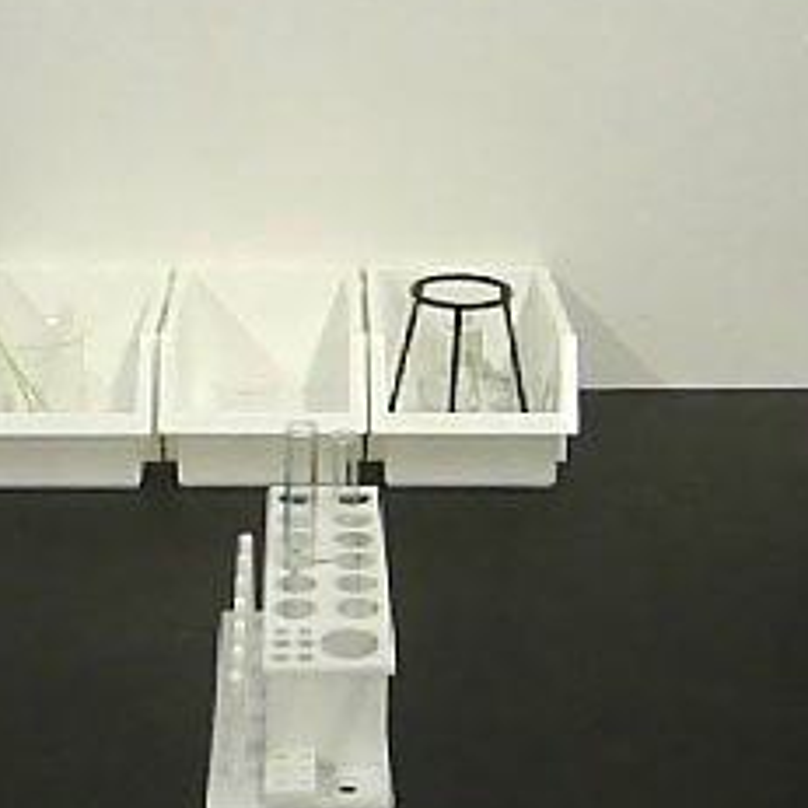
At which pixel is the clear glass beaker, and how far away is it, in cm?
(40, 316), 145.1 cm
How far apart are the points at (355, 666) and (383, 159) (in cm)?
62.4
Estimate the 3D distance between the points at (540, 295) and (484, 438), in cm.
21.5
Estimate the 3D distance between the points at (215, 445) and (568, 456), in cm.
26.7
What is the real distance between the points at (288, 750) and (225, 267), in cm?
61.6
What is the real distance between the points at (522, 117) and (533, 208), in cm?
7.5
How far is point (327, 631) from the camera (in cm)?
92.3
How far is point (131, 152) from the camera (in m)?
1.413
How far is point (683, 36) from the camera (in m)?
1.375
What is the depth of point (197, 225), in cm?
144.5
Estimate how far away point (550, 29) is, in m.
1.373
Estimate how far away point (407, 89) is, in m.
1.392
